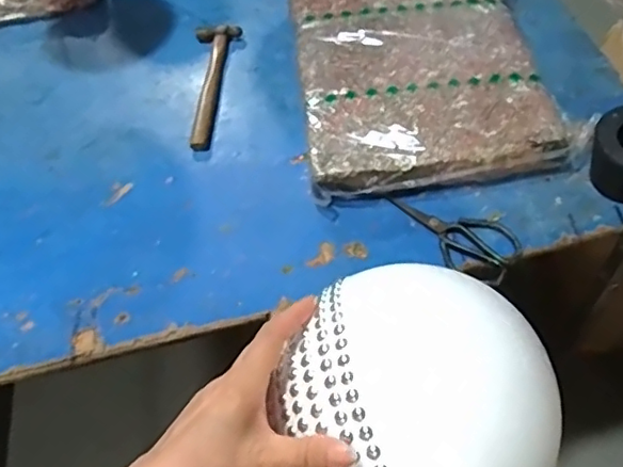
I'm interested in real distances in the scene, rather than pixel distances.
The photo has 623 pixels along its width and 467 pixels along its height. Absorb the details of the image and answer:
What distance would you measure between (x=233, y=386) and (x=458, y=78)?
2.234ft

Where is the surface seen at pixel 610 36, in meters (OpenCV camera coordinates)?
(0.551, -0.363, 1.076)

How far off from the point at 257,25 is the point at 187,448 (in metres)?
0.922

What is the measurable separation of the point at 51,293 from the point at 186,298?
17.3 centimetres

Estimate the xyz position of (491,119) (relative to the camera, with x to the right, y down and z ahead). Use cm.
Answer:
(24.9, -15.7, 82.2)

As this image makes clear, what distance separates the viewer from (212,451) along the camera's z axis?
1.051ft

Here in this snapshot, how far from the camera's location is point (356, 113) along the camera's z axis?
0.853 metres

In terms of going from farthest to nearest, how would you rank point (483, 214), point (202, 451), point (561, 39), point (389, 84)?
point (561, 39), point (389, 84), point (483, 214), point (202, 451)

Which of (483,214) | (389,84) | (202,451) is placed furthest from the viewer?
(389,84)

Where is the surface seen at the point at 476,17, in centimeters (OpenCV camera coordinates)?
(26.7, -34.9, 96.9)

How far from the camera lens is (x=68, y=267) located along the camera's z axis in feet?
2.698

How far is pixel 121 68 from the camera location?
1.089m

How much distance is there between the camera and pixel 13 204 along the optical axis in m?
0.907

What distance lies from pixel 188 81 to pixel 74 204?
30.0 centimetres

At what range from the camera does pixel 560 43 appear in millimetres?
1016

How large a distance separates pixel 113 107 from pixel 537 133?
2.168 ft

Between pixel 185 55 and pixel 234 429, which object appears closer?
pixel 234 429

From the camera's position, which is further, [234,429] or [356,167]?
[356,167]

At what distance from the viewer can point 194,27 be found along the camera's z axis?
44.38 inches

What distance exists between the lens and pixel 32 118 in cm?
102.1

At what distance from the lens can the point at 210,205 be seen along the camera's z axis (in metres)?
0.861

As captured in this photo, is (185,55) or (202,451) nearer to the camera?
(202,451)

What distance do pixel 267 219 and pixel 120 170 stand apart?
251 millimetres
